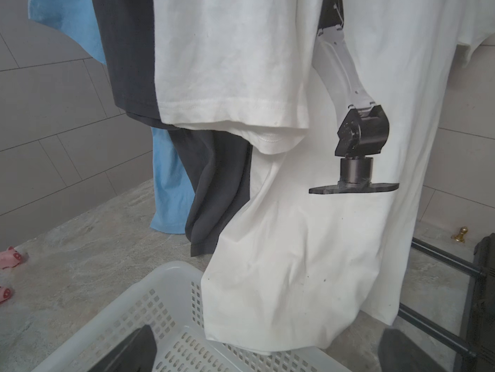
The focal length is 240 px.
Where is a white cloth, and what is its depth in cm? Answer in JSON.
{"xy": [234, 31], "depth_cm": 21.2}
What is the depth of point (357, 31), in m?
0.261
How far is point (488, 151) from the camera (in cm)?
43.6
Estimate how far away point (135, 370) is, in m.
0.080
